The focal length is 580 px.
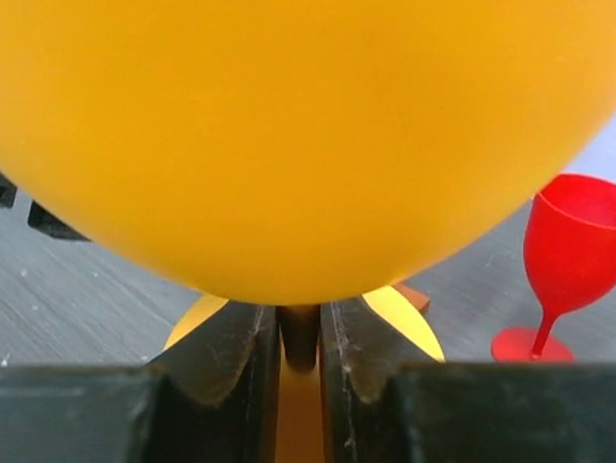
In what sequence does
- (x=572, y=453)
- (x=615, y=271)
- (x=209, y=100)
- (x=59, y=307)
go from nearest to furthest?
(x=572, y=453) < (x=209, y=100) < (x=615, y=271) < (x=59, y=307)

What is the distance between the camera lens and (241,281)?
0.255 ft

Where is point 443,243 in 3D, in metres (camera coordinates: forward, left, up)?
(0.074, -0.017, -0.001)

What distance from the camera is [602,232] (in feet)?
1.315

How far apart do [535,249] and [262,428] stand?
408 millimetres

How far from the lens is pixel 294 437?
12.0cm

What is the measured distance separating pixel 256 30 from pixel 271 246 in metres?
0.029

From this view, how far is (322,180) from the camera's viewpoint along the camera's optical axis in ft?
0.198

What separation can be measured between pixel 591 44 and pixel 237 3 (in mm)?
33

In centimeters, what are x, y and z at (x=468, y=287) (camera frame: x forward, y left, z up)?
(59.8, -16.5, -5.7)

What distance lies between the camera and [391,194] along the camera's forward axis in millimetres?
63

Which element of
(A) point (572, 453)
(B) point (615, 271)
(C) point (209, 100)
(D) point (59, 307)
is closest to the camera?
(A) point (572, 453)

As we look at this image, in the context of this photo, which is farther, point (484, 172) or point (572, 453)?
point (484, 172)

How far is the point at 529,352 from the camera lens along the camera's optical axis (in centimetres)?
52.5

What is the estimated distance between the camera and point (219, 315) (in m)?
0.105

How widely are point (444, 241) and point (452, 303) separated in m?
0.523

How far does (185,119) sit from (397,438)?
0.034 meters

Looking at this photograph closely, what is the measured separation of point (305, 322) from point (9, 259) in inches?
21.76

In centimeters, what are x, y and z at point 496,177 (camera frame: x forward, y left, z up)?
(6.4, -2.1, 0.6)

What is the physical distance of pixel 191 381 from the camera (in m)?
0.074

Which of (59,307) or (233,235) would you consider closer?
(233,235)

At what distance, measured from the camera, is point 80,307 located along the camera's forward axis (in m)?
0.532

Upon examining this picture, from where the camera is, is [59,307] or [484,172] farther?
[59,307]
